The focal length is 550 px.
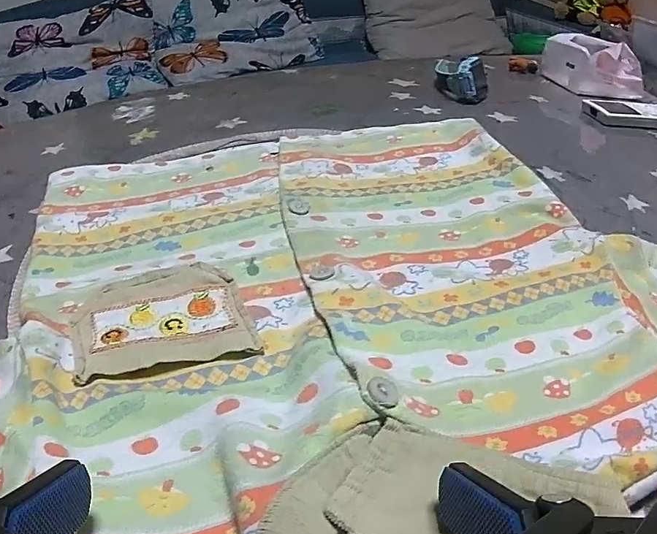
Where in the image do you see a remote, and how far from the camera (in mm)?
(636, 113), 514 mm

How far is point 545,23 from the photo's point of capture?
199.5 cm

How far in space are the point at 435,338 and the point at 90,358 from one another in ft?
0.498

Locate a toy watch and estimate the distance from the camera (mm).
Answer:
(464, 80), 500 mm

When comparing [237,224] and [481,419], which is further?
[237,224]

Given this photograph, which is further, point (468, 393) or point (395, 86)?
point (395, 86)

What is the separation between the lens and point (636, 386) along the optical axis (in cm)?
20.3

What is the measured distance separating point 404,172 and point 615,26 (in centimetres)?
182.5

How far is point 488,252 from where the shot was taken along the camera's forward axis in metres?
0.302

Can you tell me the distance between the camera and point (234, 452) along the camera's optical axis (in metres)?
0.167

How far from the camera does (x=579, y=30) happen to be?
1.833 meters

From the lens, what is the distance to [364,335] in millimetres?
229

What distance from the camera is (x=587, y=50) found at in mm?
570

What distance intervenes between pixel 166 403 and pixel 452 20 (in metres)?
2.199

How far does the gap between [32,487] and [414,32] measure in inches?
85.24

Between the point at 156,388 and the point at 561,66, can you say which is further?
the point at 561,66

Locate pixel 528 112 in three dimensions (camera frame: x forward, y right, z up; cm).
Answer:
(51.1, 20.4, 15.9)

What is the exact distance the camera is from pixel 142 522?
153mm

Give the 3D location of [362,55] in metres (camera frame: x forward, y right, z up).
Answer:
(1.977, 0.142, 0.809)
